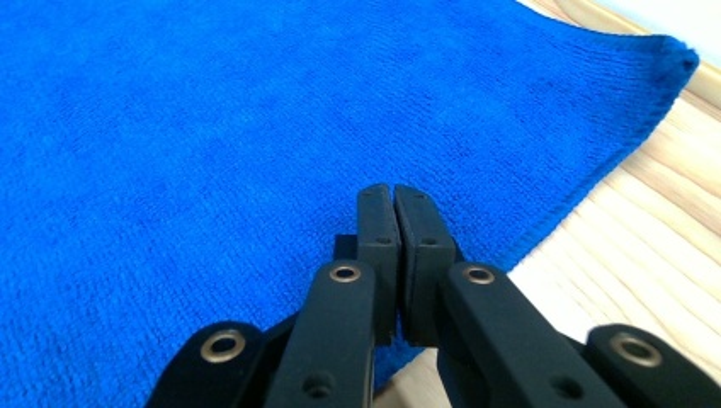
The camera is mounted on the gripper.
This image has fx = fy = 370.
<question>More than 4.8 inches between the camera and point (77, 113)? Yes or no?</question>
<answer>yes</answer>
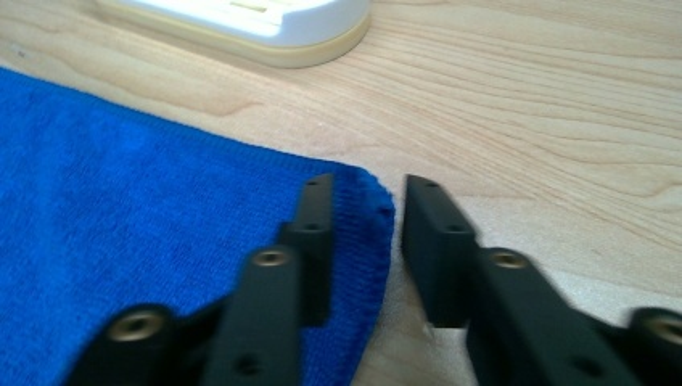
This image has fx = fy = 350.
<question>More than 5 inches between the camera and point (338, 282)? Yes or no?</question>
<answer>no</answer>
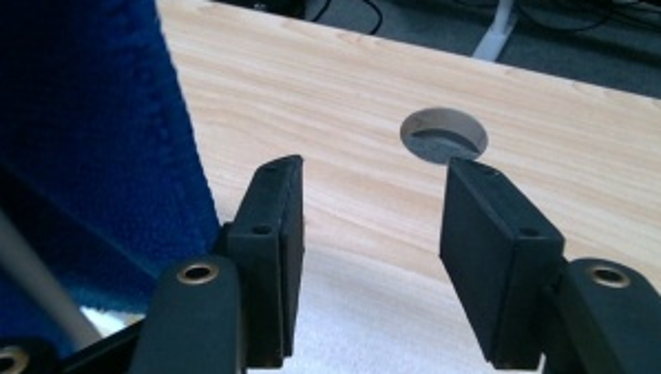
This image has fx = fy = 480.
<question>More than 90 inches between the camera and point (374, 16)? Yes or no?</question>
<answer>no</answer>
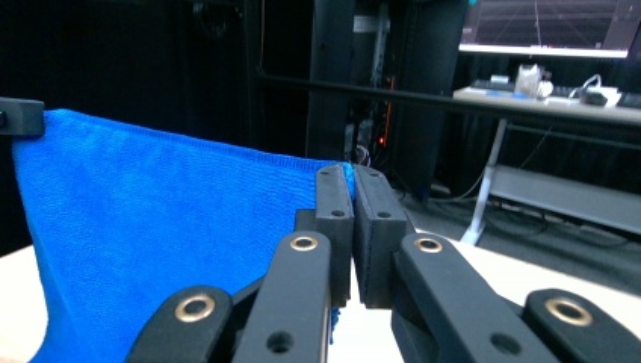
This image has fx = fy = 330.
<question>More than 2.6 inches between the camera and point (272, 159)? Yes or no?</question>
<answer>yes</answer>
